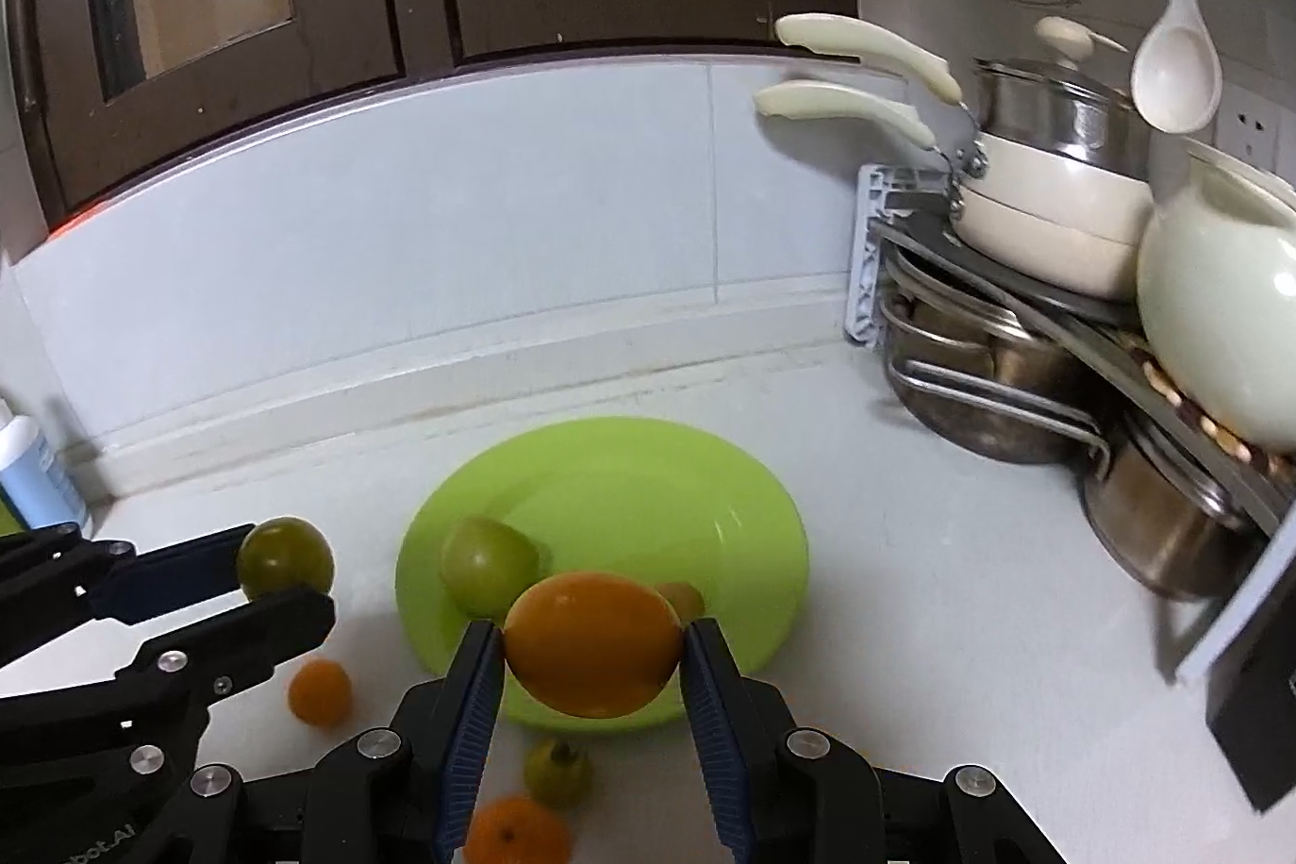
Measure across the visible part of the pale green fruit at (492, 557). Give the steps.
Physical span ≈ 4.7 cm
Edge pixels: (454, 602), (516, 531)
Span in pixels = √((516 − 454)² + (602 − 531)²) = 94 px
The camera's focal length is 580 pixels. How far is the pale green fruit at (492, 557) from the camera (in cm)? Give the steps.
Distance = focal length × physical span ÷ span in pixels = 580 × 4.7 ÷ 94 = 29.0 cm
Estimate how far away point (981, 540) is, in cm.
29.8
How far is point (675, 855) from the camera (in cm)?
19.4
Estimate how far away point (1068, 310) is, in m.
0.246
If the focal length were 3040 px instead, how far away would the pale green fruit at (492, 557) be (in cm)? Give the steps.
Distance = focal length × physical span ÷ span in pixels = 3040 × 4.7 ÷ 94 = 152.0 cm
